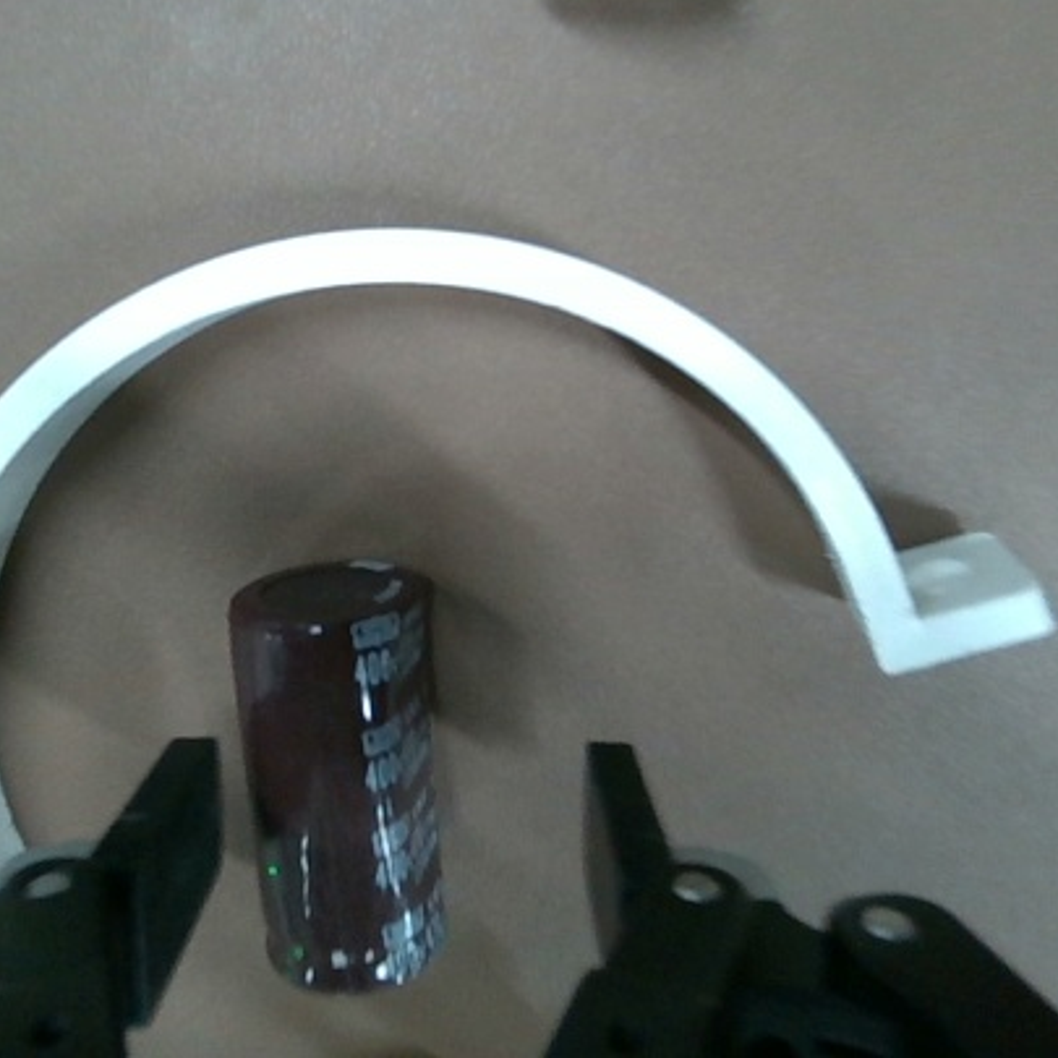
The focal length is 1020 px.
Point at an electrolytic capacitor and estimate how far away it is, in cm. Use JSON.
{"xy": [346, 769], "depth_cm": 15.0}
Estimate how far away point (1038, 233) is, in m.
0.157
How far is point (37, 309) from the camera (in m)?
0.161
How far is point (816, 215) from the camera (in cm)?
15.7
